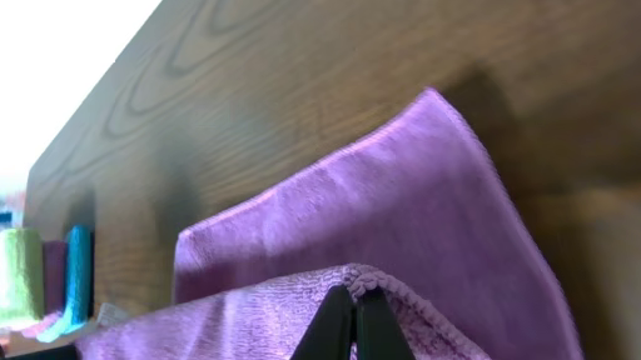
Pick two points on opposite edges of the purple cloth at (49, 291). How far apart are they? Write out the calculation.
True span: about 12.1 cm
Opposite edges: (39, 332), (62, 241)
Span in the image = sqrt((62 - 39)^2 + (332 - 241)^2) = 94 px
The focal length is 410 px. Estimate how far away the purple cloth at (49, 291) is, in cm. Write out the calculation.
Distance = focal length * true span / span in the image = 410 * 12.1 / 94 = 52.8 cm
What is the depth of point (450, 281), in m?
0.174
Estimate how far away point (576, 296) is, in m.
0.146
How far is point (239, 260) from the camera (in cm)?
28.5
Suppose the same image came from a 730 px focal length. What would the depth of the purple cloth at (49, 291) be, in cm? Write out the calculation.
Distance = focal length * true span / span in the image = 730 * 12.1 / 94 = 94.0 cm
